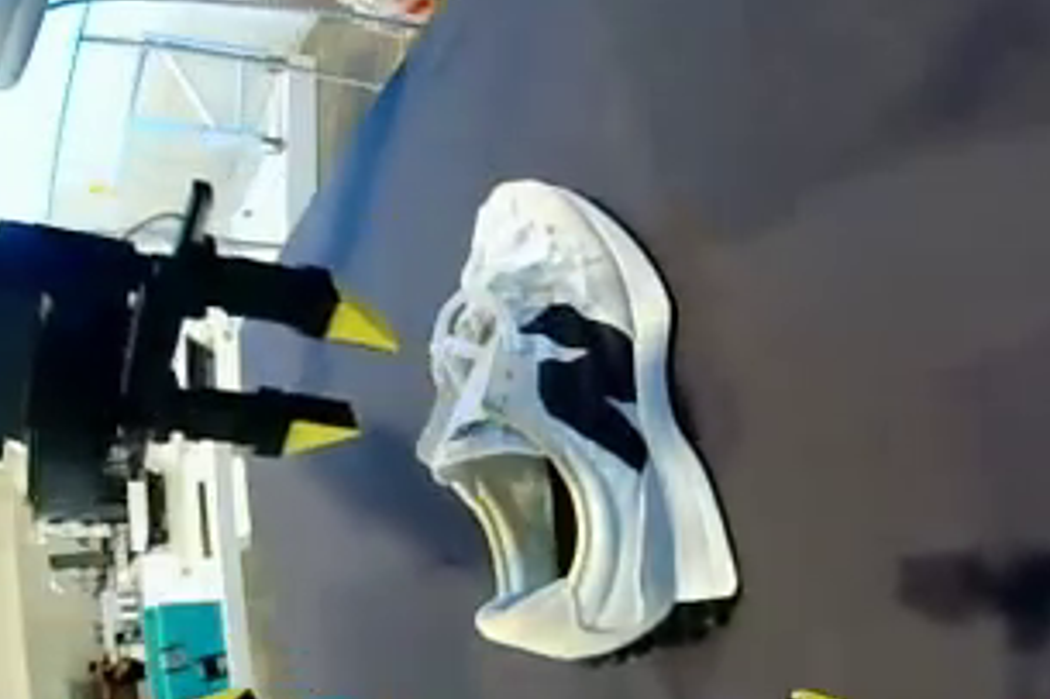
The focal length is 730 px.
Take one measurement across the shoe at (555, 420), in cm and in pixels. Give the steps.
Real span: about 13.2 cm
Edge pixels: (418, 454), (669, 392)
Span in the image = sqrt((669 - 418)^2 + (454 - 392)^2) = 259 px
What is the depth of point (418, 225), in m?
0.640
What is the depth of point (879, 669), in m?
0.282
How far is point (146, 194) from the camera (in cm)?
358.0
